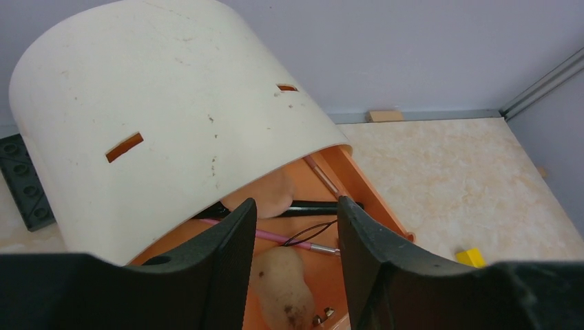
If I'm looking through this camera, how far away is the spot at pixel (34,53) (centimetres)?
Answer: 19.2 centimetres.
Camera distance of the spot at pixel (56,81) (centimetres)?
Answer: 18.3 centimetres.
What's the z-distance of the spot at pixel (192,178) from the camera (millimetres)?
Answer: 156 millimetres.
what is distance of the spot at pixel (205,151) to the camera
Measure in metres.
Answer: 0.164 metres.
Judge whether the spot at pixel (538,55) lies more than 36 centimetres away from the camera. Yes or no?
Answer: Yes.
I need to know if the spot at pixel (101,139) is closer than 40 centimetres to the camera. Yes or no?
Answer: Yes.
